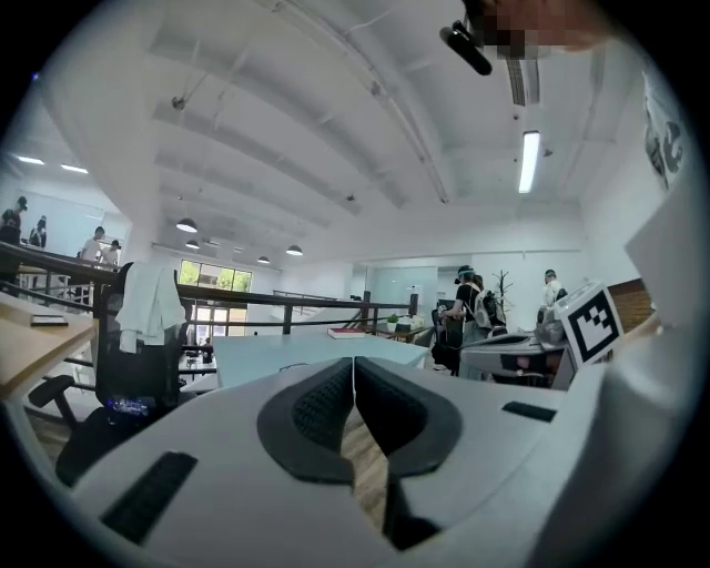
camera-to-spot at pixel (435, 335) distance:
2.09 meters
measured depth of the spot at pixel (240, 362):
0.57 meters
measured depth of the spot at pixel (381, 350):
1.04 meters
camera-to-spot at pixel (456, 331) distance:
1.89 meters
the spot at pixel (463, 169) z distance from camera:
2.57 meters
